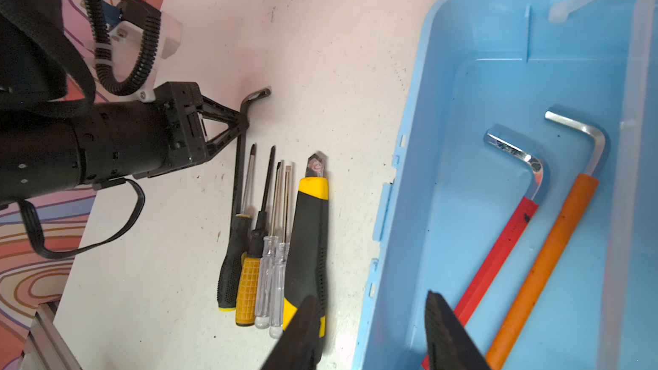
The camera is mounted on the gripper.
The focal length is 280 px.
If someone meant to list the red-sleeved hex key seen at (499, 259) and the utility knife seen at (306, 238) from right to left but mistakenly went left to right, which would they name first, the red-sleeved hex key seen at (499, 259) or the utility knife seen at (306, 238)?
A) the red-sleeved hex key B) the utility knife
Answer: B) the utility knife
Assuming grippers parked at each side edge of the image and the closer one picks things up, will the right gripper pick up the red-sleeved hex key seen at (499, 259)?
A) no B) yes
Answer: B) yes
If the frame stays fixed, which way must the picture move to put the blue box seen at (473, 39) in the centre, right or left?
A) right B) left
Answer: B) left
